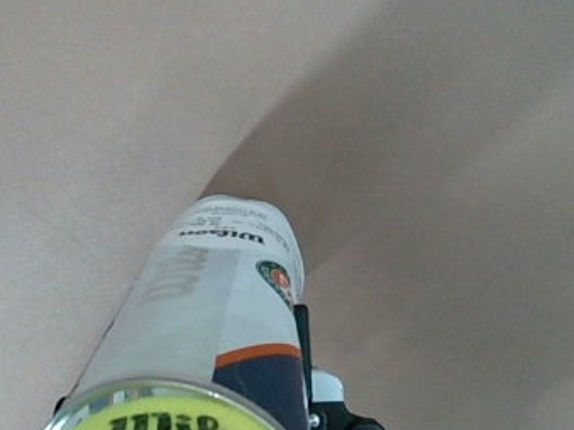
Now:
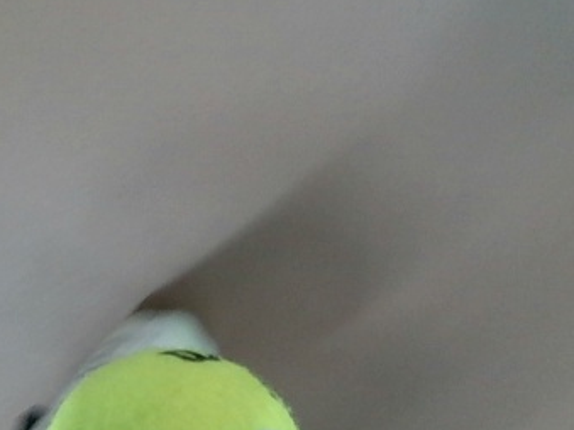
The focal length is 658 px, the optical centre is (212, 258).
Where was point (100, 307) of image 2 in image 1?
[179, 214]
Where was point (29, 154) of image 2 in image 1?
[70, 39]
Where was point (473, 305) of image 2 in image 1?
out of view
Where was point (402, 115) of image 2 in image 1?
out of view
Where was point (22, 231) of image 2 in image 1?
[76, 136]
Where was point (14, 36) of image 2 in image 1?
out of view
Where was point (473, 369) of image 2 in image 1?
out of view
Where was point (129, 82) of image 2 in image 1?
out of view
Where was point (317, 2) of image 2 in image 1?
out of view
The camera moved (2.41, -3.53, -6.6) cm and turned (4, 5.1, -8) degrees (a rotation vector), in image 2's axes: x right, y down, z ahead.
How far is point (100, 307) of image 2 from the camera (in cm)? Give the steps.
In image 1: (179, 214)
Lens distortion: small
With the camera's turn undone = (179, 214) rotated by (-4, -5.1, 8) degrees = (123, 251)
Shift in y = 251 - 307 = -56 px
Pixels from centre = 251 - 258 = -7 px
Depth = (focal length * move down - pixels from centre * move ahead) / shift = (658 * (-3.53) - (-7) * (-6.6)) / (-56) = (-2322.74 - 46.2) / (-56) = -2368.94 / (-56) = 42.3 cm
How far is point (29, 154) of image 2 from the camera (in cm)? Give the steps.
In image 1: (70, 39)
Lens distortion: small
With the camera's turn undone = (70, 39) rotated by (-4, -5.1, 8) degrees = (40, 63)
Shift in y = 63 - 154 = -91 px
Pixels from centre = 63 - 258 = -195 px
Depth = (focal length * move down - pixels from centre * move ahead) / shift = (658 * (-3.53) - (-195) * (-6.6)) / (-91) = (-2322.74 - 1287) / (-91) = -3609.74 / (-91) = 39.7 cm
